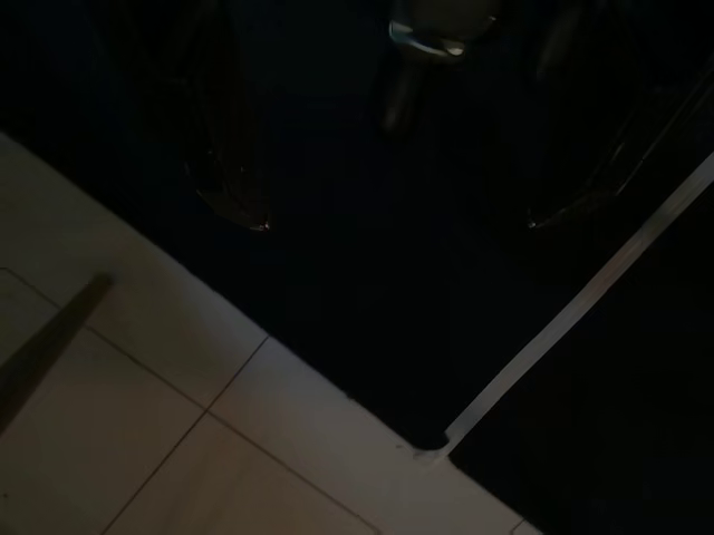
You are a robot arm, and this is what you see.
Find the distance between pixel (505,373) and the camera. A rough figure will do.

74 centimeters

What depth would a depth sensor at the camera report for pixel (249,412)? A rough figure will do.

76 centimeters

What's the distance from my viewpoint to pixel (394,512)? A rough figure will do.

81 centimeters

